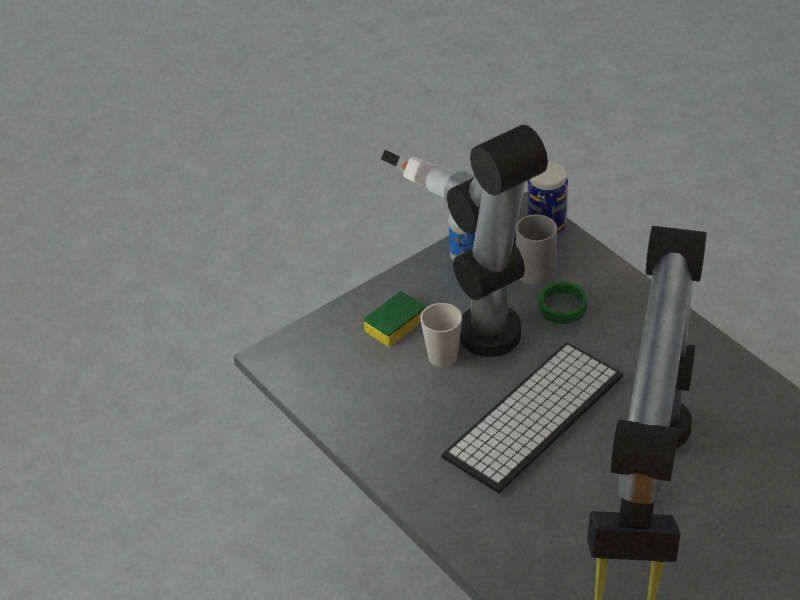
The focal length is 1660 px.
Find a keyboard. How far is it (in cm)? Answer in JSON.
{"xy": [531, 417], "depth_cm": 295.3}
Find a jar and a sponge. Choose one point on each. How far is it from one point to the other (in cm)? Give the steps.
Jar: at (549, 195), depth ≈ 325.2 cm
Sponge: at (394, 318), depth ≈ 312.9 cm
Difference in the image plane ≈ 38.7 cm
Depth difference = 325.2 - 312.9 = 12.3 cm
Total distance = √(difference in the image plane² + depth difference²) = √(38.7² + 12.3²) = 40.6 cm
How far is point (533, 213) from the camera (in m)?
3.30
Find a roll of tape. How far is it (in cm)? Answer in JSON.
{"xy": [562, 290], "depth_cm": 320.0}
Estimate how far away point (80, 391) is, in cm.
409.2
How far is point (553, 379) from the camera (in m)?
3.02
